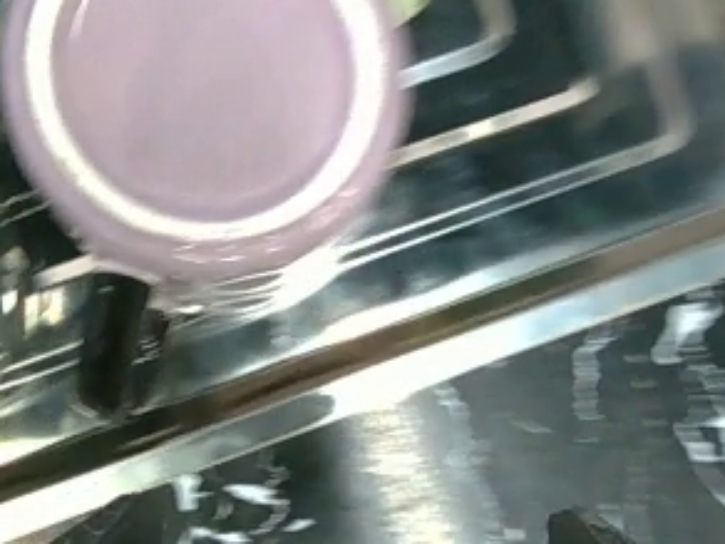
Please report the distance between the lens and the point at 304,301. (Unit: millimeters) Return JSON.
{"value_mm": 283}

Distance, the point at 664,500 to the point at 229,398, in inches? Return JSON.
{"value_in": 5.4}

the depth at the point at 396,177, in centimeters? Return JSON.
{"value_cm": 29.1}

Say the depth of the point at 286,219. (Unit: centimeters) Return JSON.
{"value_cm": 19.8}

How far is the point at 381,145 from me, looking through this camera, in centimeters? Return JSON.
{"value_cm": 20.3}

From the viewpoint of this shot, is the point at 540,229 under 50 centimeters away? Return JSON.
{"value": true}

